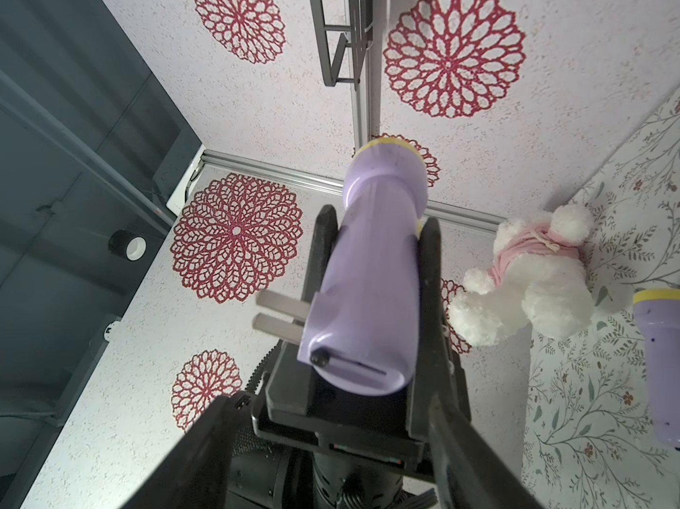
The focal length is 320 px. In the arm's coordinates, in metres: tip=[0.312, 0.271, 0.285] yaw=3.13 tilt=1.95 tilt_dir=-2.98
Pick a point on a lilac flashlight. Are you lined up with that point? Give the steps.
Lilac flashlight: pixel (358, 343)
Going straight down, the gripper lands: right of the image
Gap right in the image ≈ 0.014 m (measured in the arm's xy plane; from this camera angle, the point appears left of the landing spot)
Gap up in the image ≈ -0.017 m
Image right, in the arm's axes = (cos(yaw), sin(yaw)) = (cos(3.13), sin(3.13)) = (-1.000, 0.012)
Image up, in the arm's axes = (-sin(yaw), cos(yaw)) = (-0.012, -1.000)
Move = gap right × image right + gap up × image up = 0.014 × (-1.000, 0.012) + (-0.017) × (-0.012, -1.000) = (-0.014, 0.017) m
Target = tip + move = (0.312, 0.271) + (-0.014, 0.017) = (0.298, 0.288) m
Length of the move = √((-0.014)² + 0.017²) = 0.022 m
Lined up (within 0.02 m)? 0.022 ≥ 0.02, so no
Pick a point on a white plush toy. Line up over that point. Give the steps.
White plush toy: pixel (533, 285)
Going straight down, the gripper lands: right of the image
Gap right in the image ≈ 0.334 m (measured in the arm's xy plane; from this camera angle, the point appears left of the landing spot)
Gap up in the image ≈ 0.194 m
Image right, in the arm's axes = (cos(yaw), sin(yaw)) = (cos(3.13), sin(3.13)) = (-1.000, 0.012)
Image up, in the arm's axes = (-sin(yaw), cos(yaw)) = (-0.012, -1.000)
Move = gap right × image right + gap up × image up = 0.334 × (-1.000, 0.012) + 0.194 × (-0.012, -1.000) = (-0.336, -0.190) m
Target = tip + move = (0.312, 0.271) + (-0.336, -0.190) = (-0.024, 0.081) m
Length of the move = √((-0.336)² + (-0.190)²) = 0.386 m
Lined up to begin with (within 0.02 m)? 0.386 ≥ 0.02, so no
